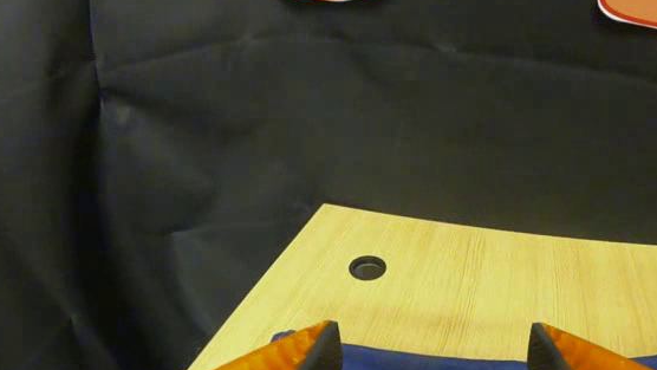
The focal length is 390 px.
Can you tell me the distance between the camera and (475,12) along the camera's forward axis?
0.362 metres

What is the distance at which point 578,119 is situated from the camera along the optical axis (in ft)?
1.249

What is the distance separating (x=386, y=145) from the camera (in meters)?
0.562

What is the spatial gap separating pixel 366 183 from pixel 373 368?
0.351 m

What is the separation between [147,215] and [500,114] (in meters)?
0.725

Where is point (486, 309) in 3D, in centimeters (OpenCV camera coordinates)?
(20.1, 19.3, 44.9)

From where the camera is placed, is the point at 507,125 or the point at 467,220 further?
the point at 467,220

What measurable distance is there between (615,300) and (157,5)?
87.8 cm

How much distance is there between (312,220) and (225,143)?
0.752ft

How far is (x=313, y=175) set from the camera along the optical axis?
0.681 m

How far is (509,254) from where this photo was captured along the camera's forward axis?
1.774 ft

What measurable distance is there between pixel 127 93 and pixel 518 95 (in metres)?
0.659

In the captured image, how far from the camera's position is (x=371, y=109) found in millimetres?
526

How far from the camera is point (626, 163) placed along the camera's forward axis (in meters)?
0.382

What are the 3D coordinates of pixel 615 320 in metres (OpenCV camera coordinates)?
(0.366, 0.219, 0.369)

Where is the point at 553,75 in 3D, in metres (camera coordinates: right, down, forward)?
(0.254, -0.148, 0.364)

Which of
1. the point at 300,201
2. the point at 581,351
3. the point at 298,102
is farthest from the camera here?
the point at 300,201

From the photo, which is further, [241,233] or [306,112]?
[241,233]

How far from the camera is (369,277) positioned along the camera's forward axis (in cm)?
54.5

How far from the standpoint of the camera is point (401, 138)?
0.540 m

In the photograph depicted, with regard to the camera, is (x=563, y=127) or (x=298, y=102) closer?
(x=563, y=127)

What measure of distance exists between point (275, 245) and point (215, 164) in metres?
0.234

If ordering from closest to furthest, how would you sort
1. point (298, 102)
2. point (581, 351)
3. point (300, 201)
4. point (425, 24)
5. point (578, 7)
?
point (581, 351)
point (578, 7)
point (425, 24)
point (298, 102)
point (300, 201)
